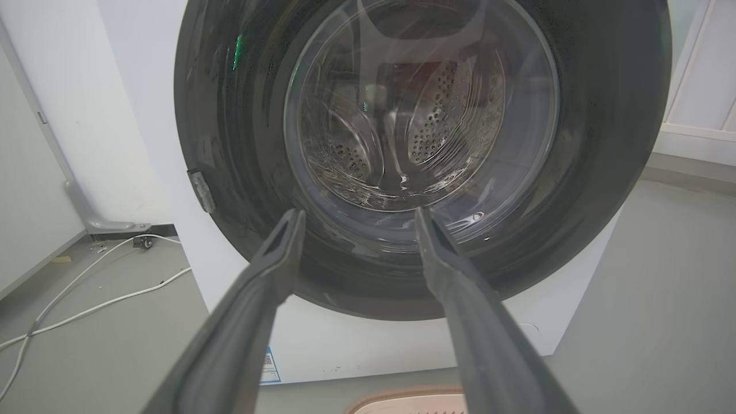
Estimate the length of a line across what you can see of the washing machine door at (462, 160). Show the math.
Physical span ≈ 48.9 cm
Edge pixels: (184, 160), (647, 160)
Apparent span = 647 − 184 = 463 px
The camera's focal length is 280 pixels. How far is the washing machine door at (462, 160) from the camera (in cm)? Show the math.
Distance = focal length × physical span / apparent span = 280 × 48.9 / 463 = 29.6 cm
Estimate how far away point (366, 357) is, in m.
0.50
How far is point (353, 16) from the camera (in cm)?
27.1
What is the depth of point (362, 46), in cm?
29.7
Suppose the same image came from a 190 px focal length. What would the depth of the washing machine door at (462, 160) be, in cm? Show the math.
Distance = focal length × physical span / apparent span = 190 × 48.9 / 463 = 20.1 cm
